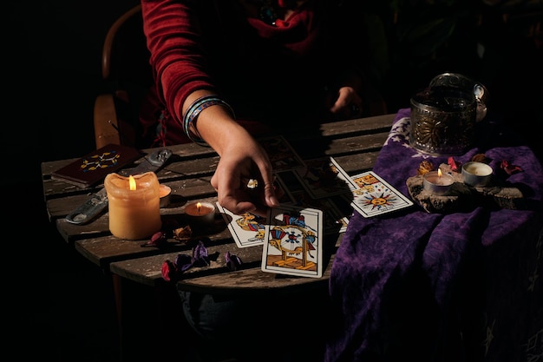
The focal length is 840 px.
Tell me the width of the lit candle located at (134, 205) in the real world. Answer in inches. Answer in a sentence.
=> The true width of the lit candle located at (134, 205) is 2.3 in.
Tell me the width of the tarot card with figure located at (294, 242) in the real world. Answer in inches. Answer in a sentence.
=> The true width of the tarot card with figure located at (294, 242) is 2.6 in.
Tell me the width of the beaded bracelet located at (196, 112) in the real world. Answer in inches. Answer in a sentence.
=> The true width of the beaded bracelet located at (196, 112) is 2.5 in.
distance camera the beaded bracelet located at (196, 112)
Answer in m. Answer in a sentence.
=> The estimated depth of the beaded bracelet located at (196, 112) from the camera is 1.133 m.
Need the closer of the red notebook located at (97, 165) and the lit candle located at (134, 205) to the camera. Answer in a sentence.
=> Checking the red notebook located at (97, 165) against the lit candle located at (134, 205), the one with less depth is the lit candle.
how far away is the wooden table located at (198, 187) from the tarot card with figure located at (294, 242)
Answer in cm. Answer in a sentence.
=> Measured in 3D, the distance from the tarot card with figure located at (294, 242) to the wooden table located at (198, 187) is 18.9 cm.
